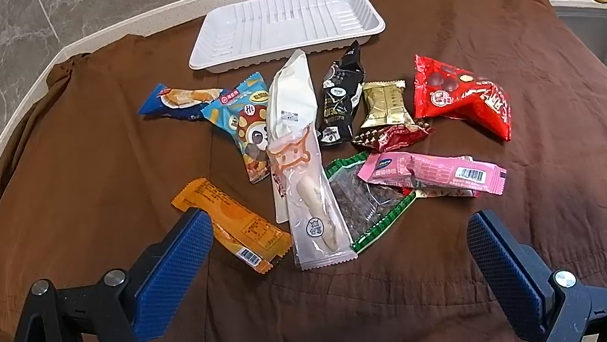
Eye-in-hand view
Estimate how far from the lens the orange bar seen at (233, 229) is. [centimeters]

About 24.7 centimeters.

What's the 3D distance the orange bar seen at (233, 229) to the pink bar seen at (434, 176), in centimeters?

About 17.3 centimeters.

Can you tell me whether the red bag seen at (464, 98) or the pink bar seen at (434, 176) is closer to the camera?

Going with the pink bar.

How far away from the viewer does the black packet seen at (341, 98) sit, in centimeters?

Approximately 31.7 centimeters.

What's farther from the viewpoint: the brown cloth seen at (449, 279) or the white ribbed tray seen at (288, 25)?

Looks like the white ribbed tray.

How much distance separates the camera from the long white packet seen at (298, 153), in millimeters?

256 millimeters from the camera.

